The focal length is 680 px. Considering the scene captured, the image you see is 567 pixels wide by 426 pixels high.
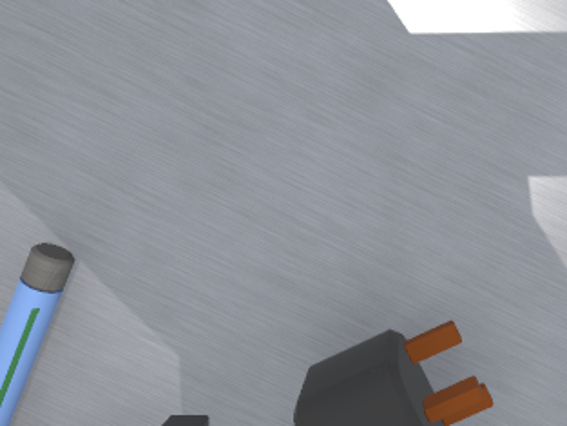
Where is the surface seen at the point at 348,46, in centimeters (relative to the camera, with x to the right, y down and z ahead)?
(1.9, -4.8, 19.8)

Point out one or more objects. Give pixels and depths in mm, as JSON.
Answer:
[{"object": "marker", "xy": [6, 374], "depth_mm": 222}, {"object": "charger", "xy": [383, 421], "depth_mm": 170}]

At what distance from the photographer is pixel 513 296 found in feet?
0.664

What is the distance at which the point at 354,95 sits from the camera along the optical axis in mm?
201

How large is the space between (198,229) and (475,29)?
4.02 inches

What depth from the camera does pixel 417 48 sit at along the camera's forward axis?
0.195 m

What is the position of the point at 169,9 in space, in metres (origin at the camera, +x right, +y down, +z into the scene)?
(-0.032, -0.059, 0.206)

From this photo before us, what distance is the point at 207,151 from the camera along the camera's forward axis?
21.1 cm

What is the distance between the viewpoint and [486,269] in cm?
20.2

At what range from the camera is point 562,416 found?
20.6 cm

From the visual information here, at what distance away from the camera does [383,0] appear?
0.638ft

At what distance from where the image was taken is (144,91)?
0.694 ft
